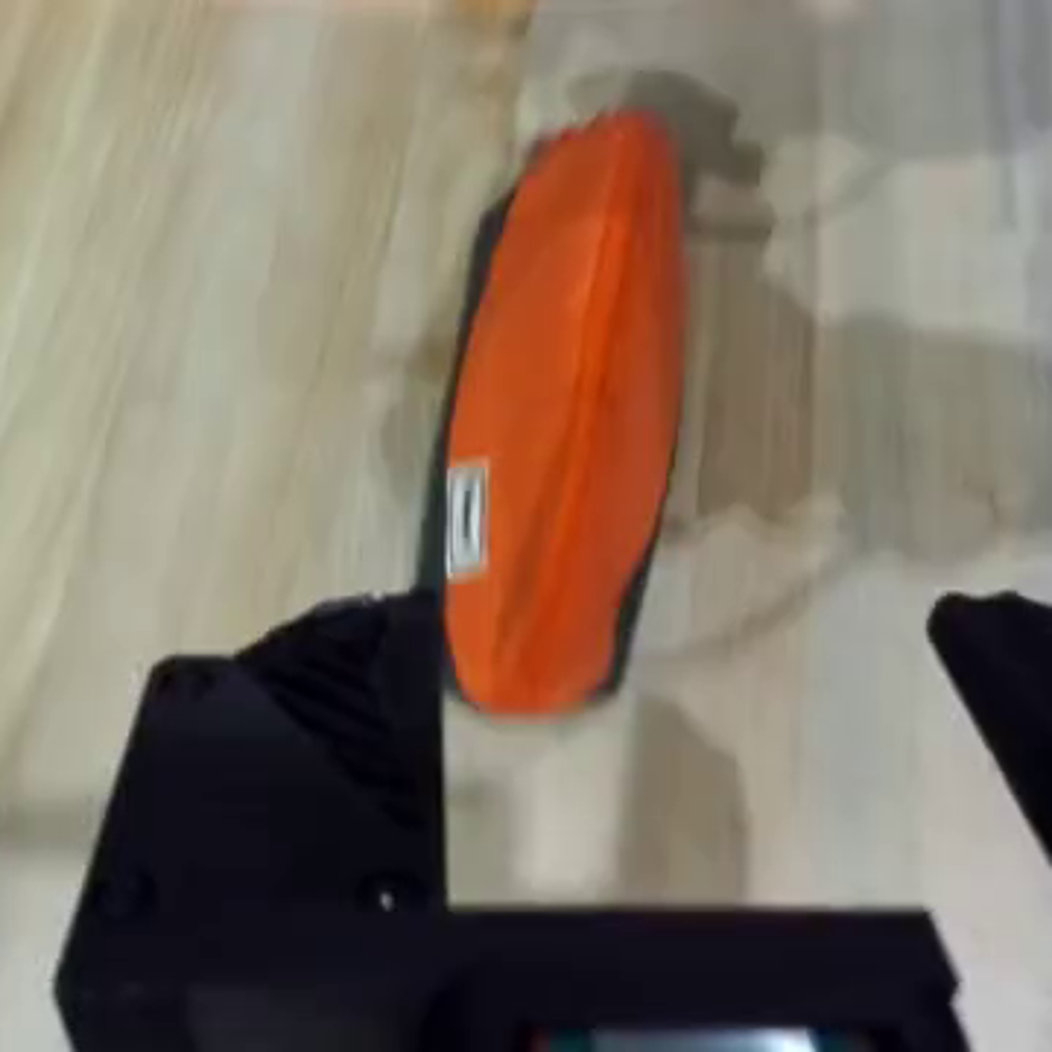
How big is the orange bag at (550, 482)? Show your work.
Real span ≈ 20.4 cm
Edge pixels: (508, 715), (618, 115)
Span in pixels = √((618 - 508)² + (715 - 115)²) = 610 px
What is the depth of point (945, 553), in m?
0.417
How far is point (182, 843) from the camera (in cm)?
11.3
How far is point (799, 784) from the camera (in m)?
0.384
